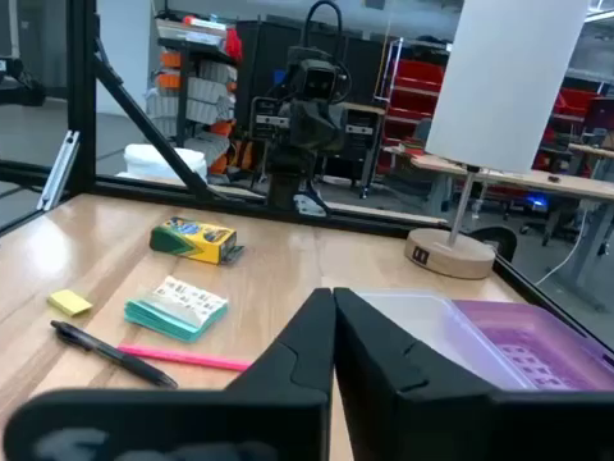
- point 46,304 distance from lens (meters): 0.392
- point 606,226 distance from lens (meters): 2.936
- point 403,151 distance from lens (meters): 2.862
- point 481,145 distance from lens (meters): 0.584
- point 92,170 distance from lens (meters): 0.710
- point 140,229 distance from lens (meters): 0.608
